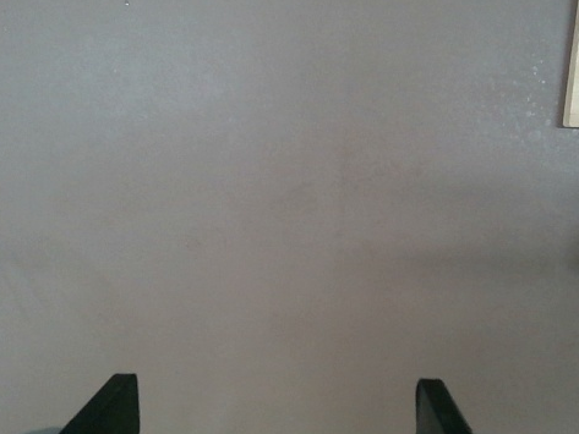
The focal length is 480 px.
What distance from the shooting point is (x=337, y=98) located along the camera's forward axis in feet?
1.953

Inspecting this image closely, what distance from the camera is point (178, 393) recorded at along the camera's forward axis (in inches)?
27.19

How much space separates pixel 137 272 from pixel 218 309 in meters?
0.122

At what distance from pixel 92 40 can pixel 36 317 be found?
386 mm

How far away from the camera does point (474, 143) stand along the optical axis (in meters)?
0.597

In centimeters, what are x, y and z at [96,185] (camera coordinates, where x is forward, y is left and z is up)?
(63.4, 25.4, 4.2)

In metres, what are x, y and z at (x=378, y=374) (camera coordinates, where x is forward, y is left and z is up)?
(0.668, -0.128, -0.226)

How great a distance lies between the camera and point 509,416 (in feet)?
2.203

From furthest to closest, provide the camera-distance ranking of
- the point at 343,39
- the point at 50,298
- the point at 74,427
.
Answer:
1. the point at 50,298
2. the point at 343,39
3. the point at 74,427

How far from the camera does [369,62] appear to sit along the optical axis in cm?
58.5

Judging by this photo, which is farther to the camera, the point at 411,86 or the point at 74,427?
the point at 411,86

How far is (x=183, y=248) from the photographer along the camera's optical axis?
2.118 ft

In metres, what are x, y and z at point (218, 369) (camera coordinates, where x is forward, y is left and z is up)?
(0.679, 0.101, -0.219)

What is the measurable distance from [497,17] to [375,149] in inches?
8.46

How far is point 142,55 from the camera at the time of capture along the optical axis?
0.597 metres

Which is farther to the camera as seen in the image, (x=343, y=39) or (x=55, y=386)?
(x=55, y=386)

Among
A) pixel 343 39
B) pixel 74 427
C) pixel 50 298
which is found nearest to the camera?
pixel 74 427

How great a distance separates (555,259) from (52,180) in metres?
0.679

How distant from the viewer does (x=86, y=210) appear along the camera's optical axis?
64.2 centimetres

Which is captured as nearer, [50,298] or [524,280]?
[524,280]

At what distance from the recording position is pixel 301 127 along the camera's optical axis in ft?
1.985

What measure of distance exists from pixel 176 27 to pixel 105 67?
10.3cm

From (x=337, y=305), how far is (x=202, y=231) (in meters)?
0.208
